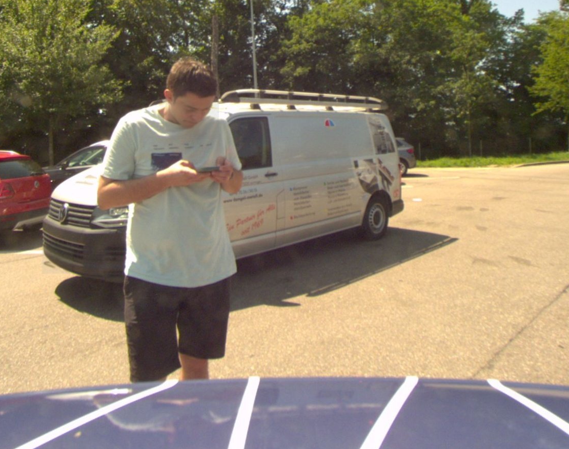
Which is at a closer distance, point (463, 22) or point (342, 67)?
point (342, 67)

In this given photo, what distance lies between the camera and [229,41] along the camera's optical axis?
27388 mm

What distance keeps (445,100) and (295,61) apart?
10.1 m

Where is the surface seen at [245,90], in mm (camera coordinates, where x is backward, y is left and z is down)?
(-27652, 2374, -8217)

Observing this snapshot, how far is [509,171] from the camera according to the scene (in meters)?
19.8

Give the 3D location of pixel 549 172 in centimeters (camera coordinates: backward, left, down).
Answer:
(-1921, -1051, -218)

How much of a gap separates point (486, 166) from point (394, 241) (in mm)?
16435

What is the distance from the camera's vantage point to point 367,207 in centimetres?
664

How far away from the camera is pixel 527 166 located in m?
21.2

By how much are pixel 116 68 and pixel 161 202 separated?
2292 cm

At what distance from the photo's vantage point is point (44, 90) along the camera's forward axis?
15.5 m

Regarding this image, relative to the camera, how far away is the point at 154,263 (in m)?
1.82

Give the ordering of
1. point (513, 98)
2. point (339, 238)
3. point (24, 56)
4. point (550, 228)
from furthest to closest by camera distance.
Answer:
1. point (513, 98)
2. point (24, 56)
3. point (550, 228)
4. point (339, 238)

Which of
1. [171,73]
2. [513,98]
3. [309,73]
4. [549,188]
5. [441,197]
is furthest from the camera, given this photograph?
[513,98]

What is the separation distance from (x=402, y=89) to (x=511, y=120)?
1325 centimetres

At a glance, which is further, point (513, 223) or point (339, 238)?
point (513, 223)

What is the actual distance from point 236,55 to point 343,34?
7185 mm

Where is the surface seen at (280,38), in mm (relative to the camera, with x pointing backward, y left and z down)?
(-27502, 218, -11537)

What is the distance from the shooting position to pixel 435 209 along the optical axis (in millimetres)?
10637

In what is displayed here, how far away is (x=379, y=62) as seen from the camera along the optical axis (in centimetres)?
2643

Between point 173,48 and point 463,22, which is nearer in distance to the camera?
point 173,48

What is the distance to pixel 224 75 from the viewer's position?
2587 cm

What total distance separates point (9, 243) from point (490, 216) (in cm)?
896
